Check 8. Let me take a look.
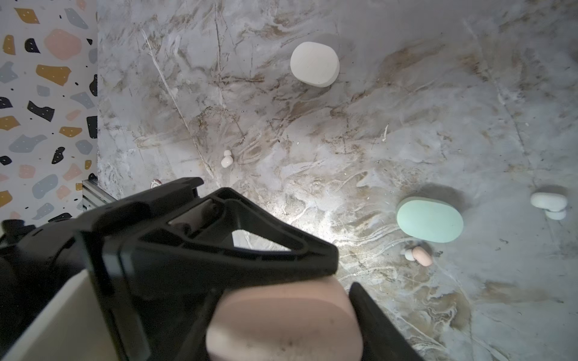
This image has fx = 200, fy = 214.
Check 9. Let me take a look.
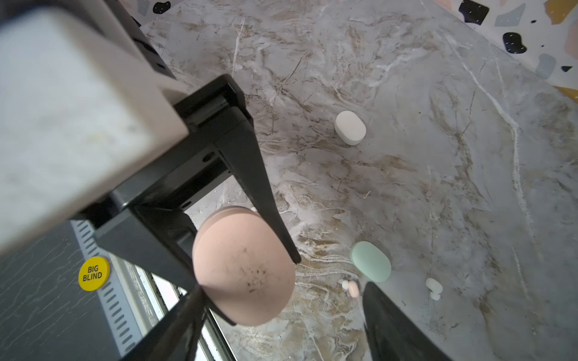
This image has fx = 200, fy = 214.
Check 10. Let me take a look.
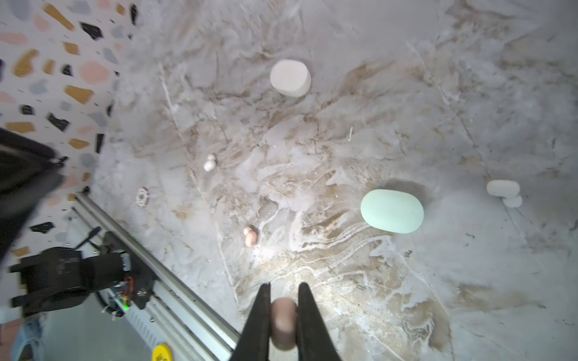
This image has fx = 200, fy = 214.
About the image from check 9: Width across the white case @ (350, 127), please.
About 6.0 centimetres.
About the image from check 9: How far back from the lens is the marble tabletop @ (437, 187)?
About 34.1 centimetres.
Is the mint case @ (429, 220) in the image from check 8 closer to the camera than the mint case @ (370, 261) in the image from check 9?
Yes.
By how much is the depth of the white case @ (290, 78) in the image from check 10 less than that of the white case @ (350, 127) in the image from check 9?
7.4 centimetres.
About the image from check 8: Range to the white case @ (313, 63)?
About 23.9 centimetres.
